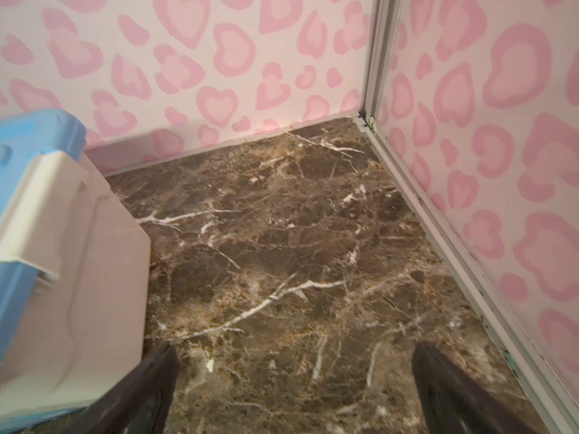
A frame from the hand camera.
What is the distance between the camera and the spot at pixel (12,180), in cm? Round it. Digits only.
18
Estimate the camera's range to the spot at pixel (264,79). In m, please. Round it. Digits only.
0.43
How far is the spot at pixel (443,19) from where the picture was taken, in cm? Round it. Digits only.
31
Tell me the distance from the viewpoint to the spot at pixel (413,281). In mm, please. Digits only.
288
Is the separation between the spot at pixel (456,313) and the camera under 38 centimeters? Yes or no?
Yes
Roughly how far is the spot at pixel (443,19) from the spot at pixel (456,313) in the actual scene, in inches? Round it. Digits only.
13
